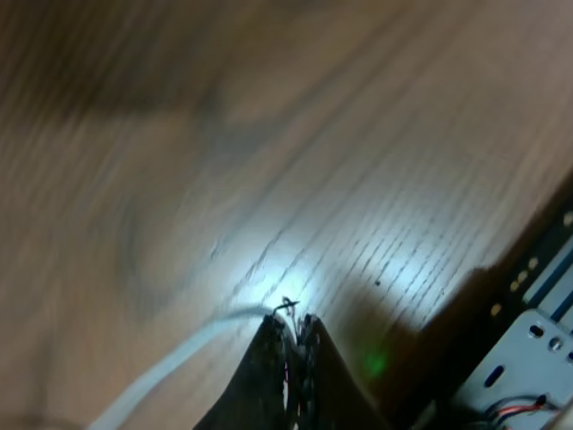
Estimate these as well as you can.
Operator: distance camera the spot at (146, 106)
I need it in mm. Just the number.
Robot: 183
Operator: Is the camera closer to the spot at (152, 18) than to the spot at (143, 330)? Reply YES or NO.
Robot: YES
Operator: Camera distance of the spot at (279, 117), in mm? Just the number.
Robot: 195
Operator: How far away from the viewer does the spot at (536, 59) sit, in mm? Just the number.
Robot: 208
